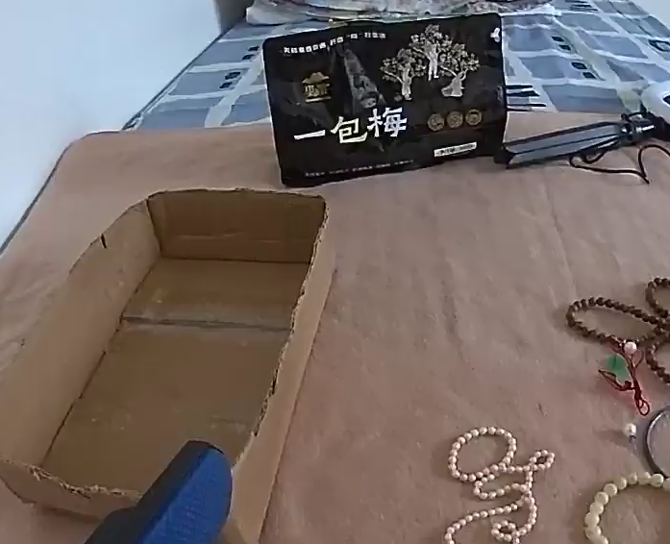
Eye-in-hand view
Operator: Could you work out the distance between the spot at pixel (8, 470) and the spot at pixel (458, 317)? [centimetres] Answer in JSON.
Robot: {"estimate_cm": 30.9}
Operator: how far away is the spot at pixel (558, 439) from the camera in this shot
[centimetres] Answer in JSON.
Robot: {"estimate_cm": 31.4}
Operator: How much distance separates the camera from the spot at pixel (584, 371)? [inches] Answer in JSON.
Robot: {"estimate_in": 13.9}
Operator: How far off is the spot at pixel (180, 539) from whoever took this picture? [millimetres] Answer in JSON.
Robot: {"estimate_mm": 93}
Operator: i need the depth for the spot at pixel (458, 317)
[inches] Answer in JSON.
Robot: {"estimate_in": 16.1}
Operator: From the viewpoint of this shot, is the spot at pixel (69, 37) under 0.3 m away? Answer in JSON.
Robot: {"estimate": false}
